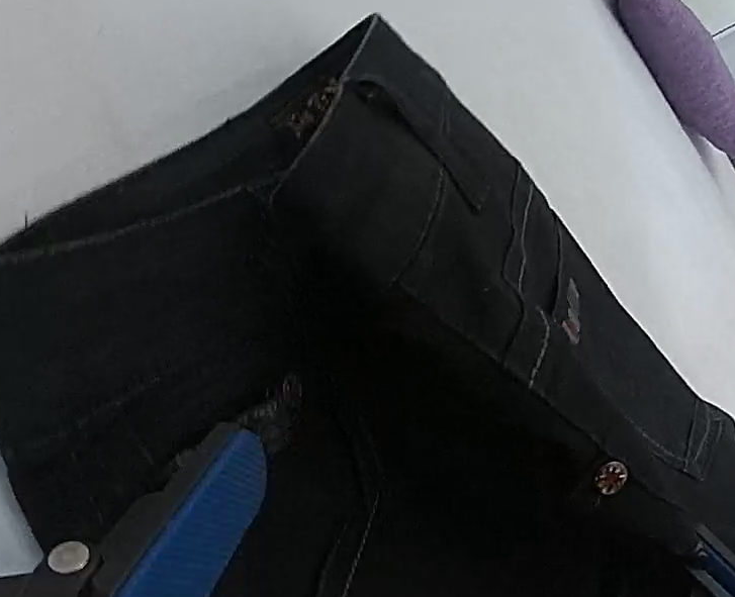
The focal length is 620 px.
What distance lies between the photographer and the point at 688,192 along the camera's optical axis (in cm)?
74.9

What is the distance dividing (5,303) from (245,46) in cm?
14.8

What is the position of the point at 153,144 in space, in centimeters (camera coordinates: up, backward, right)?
(4.6, -18.5, -7.0)

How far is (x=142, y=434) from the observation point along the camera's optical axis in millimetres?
144

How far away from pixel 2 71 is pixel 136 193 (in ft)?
0.19

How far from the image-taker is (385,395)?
0.19 metres

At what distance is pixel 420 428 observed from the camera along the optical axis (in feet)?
0.63

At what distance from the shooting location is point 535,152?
39.8cm

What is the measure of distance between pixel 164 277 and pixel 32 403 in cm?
5.2

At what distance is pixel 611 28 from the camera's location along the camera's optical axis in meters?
0.85

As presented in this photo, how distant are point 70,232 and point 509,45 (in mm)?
394

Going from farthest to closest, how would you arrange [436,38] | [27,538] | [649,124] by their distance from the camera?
1. [649,124]
2. [436,38]
3. [27,538]

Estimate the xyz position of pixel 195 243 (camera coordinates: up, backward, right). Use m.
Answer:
(0.015, -0.173, -0.050)

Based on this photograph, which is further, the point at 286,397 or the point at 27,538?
the point at 286,397

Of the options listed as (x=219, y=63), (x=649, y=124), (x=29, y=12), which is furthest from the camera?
(x=649, y=124)

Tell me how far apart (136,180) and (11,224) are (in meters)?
0.04

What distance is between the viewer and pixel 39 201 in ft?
0.49

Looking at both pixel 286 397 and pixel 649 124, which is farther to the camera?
pixel 649 124

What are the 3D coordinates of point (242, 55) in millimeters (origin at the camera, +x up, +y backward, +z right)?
(93, -229, -53)

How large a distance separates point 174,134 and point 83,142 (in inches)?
1.36

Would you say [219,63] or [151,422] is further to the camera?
[219,63]

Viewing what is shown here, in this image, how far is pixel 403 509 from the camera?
186 millimetres

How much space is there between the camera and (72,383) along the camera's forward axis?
0.442 ft
